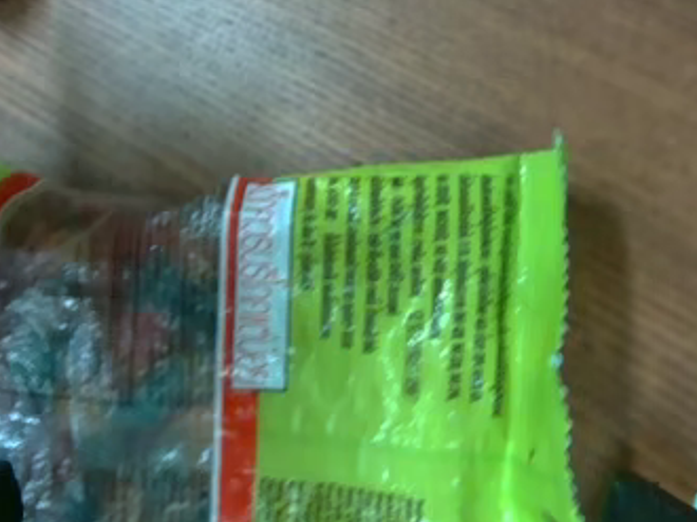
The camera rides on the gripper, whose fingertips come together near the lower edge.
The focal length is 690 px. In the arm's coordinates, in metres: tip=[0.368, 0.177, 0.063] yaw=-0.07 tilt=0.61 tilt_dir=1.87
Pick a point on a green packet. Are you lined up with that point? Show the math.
Green packet: at (298, 328)
Where the gripper would land if it went straight down: (361, 457)
Gap right in the image ≈ -0.013 m
Gap up in the image ≈ 0.025 m
Image right, in the arm's axes = (cos(yaw), sin(yaw)) = (cos(-0.07), sin(-0.07)) = (0.998, -0.070)
Image up, in the arm's axes = (-sin(yaw), cos(yaw)) = (0.070, 0.998)
Move = gap right * image right + gap up * image up = -0.013 * (0.998, -0.070) + 0.025 * (0.070, 0.998) = (-0.011, 0.026) m
New position = tip + move = (0.368, 0.177) + (-0.011, 0.026) = (0.357, 0.203) m
Length of the move = sqrt((-0.011)^2 + 0.026^2) = 0.028 m
Lined up (within 0.02 m)? 0.028 >= 0.02, so no
